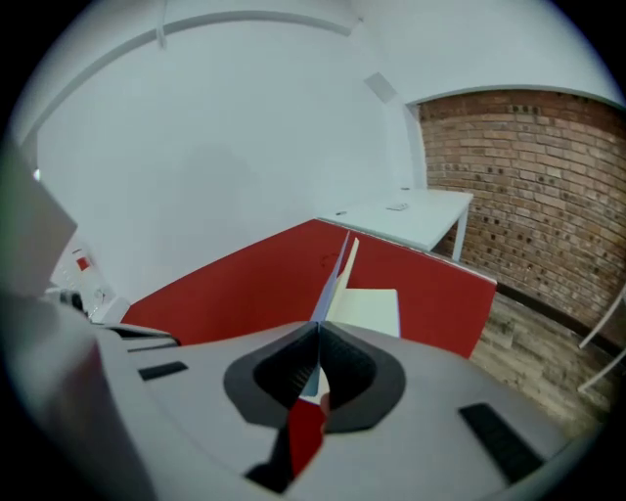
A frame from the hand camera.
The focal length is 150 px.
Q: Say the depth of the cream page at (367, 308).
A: Approx. 241 mm.
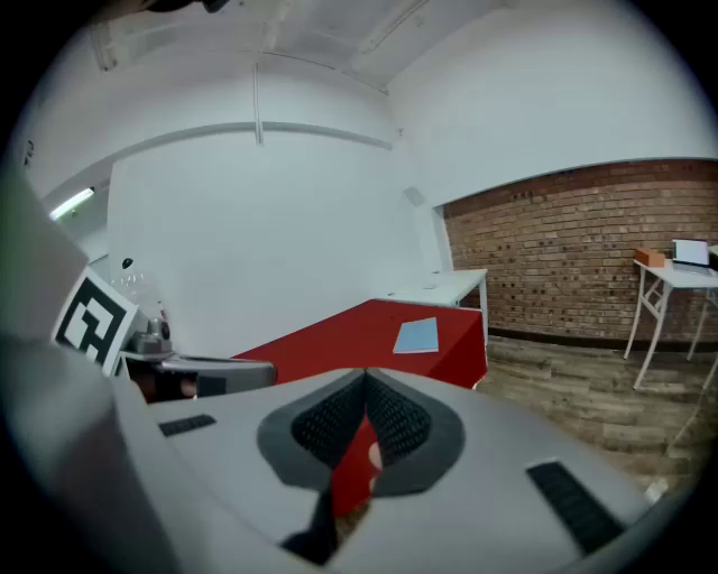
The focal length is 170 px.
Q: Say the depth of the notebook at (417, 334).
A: Approx. 617 mm.
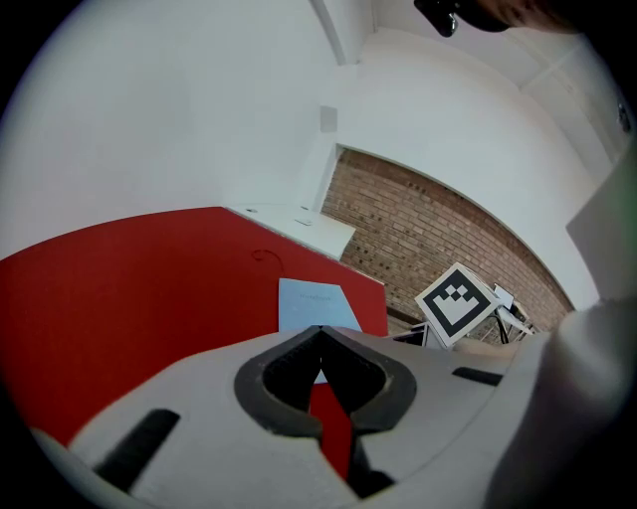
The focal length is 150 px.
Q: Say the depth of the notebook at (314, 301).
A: Approx. 295 mm.
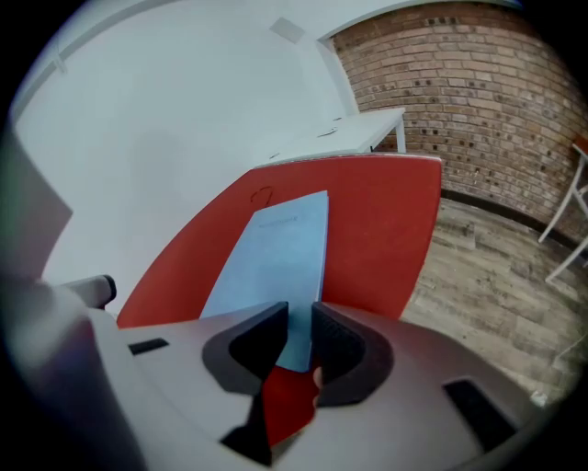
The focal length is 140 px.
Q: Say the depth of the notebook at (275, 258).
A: Approx. 152 mm.
